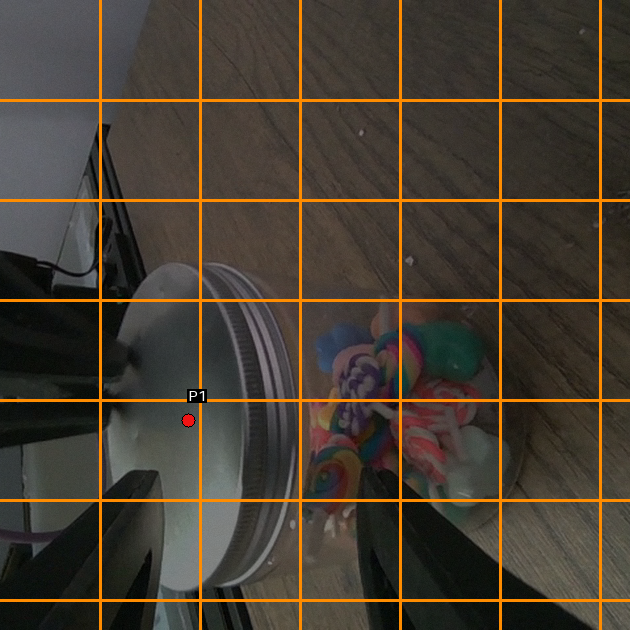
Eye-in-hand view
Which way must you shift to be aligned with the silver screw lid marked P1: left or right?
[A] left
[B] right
[A]

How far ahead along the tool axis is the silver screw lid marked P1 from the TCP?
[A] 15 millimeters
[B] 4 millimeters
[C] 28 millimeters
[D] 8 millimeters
[C]

